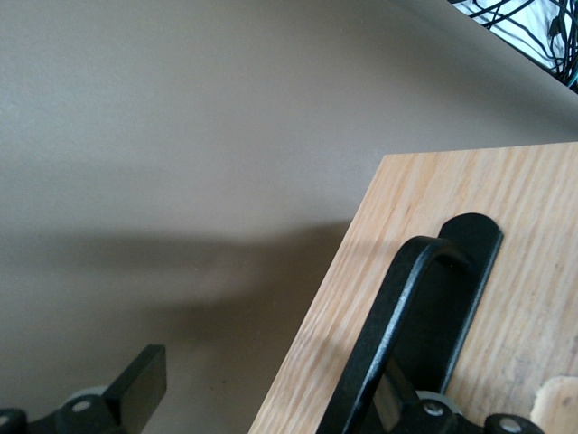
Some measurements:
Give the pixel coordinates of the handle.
(398,334)

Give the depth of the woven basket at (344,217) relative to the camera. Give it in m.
I don't see any woven basket in this image.

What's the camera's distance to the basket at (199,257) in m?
I can't tell, because I don't see any basket.

